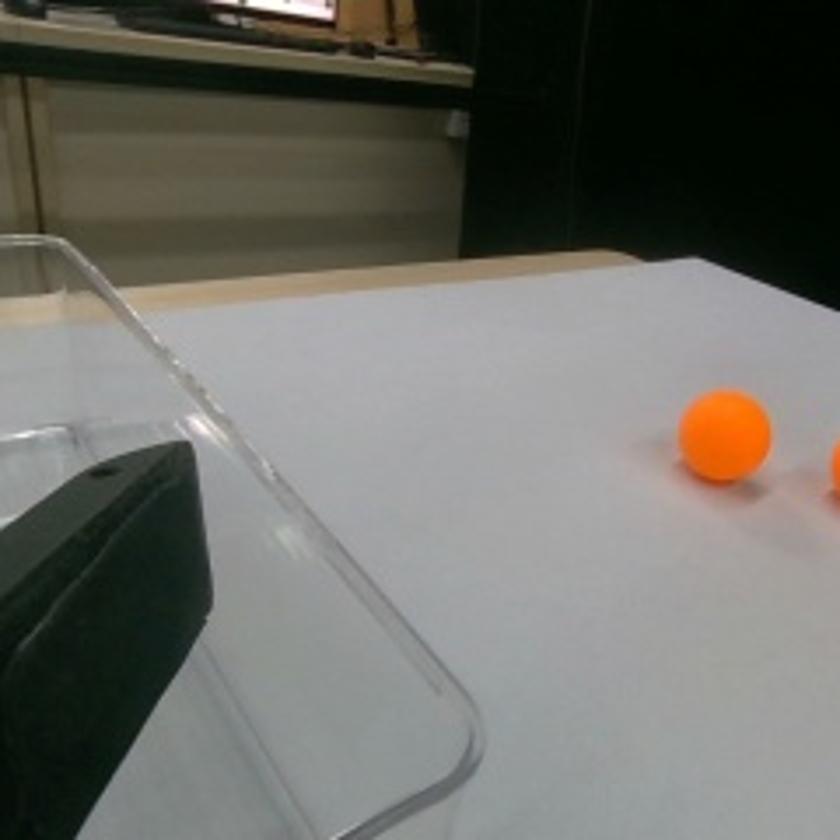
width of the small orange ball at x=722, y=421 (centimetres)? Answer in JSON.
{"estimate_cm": 3.6}
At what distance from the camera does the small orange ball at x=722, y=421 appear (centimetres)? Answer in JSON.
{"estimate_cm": 32.1}
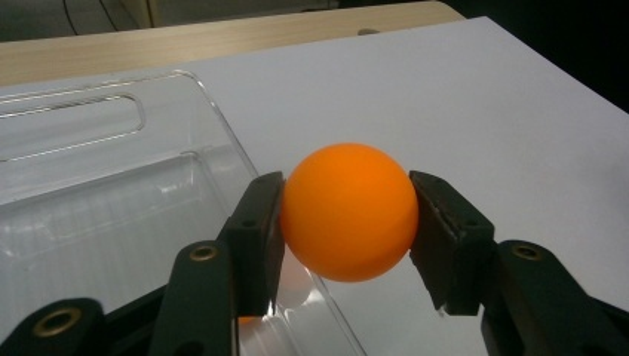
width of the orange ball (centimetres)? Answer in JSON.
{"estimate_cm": 3.4}
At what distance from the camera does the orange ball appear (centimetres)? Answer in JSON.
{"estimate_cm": 6.8}
